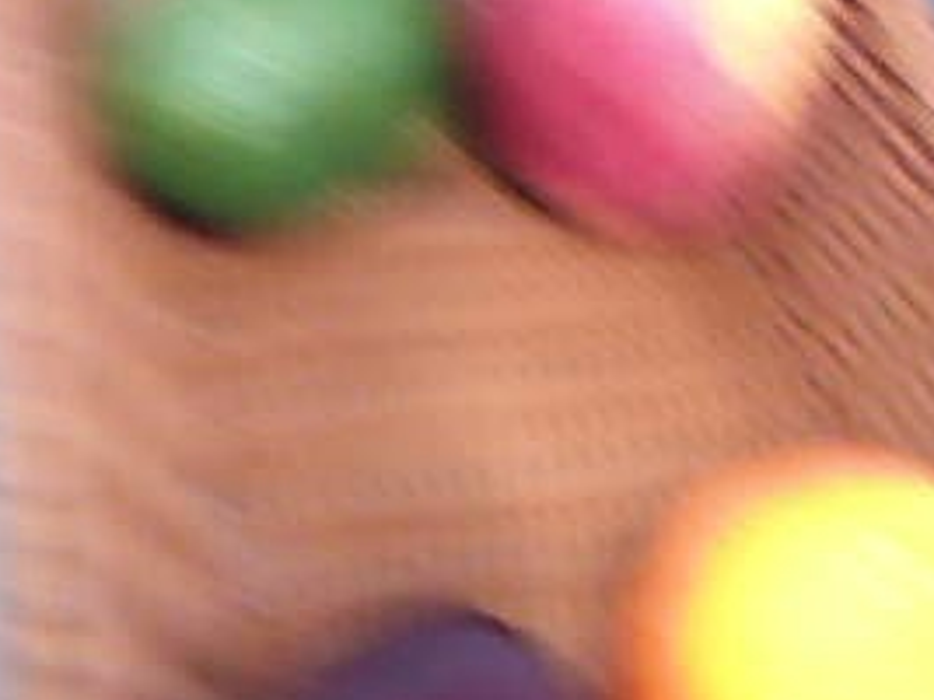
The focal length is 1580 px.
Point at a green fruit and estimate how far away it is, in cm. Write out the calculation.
Position in the image: (267, 75)
Edge pixels: (113, 139), (443, 3)
Span in the image = √((443 − 113)² + (139 − 3)²) = 357 px
Real span ≈ 7.3 cm
Distance = focal length × real span ÷ span in the image = 1580 × 7.3 ÷ 357 = 32.3 cm
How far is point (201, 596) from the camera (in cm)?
28.0
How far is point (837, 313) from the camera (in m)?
0.344
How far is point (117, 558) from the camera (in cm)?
25.0
